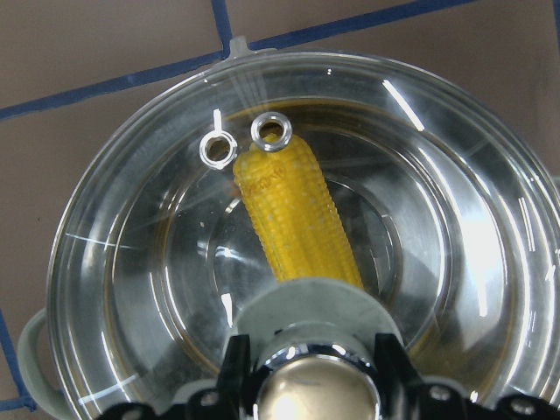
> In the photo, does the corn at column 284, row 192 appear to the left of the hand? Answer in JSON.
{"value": true}
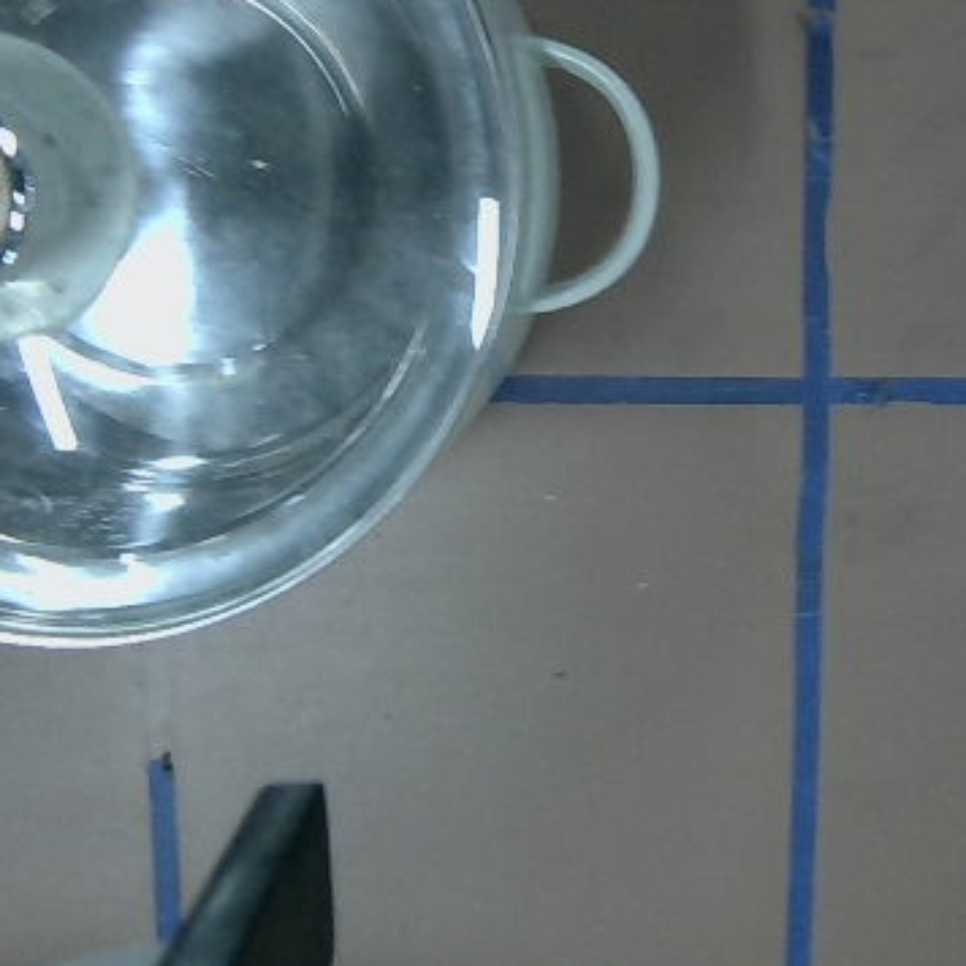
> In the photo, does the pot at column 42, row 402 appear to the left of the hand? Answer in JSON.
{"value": true}
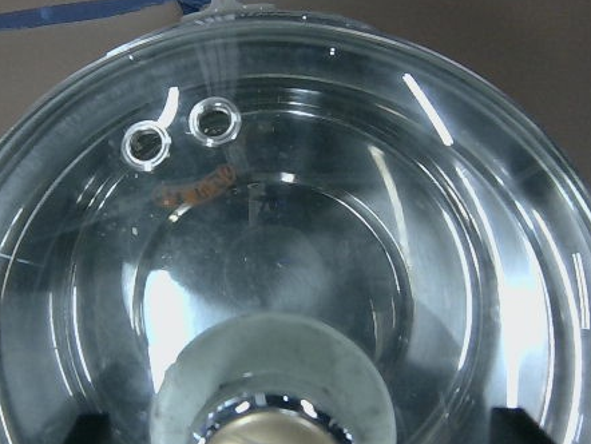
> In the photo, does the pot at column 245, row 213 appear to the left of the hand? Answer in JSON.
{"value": true}
